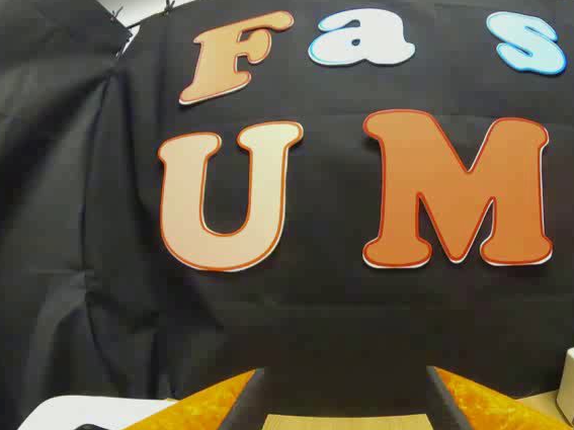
Weighing the spot at (214, 401) against the spot at (329, 181) for camera distance, the nearer is the spot at (214, 401).
The distance between the camera and the spot at (98, 277) comes out to 71.7 cm.
The actual distance between the spot at (98, 277) and the spot at (502, 331) is close to 91.8 cm.
Comparing the spot at (157, 212) and the spot at (541, 241), the smaller distance from the camera belongs to the spot at (541, 241).
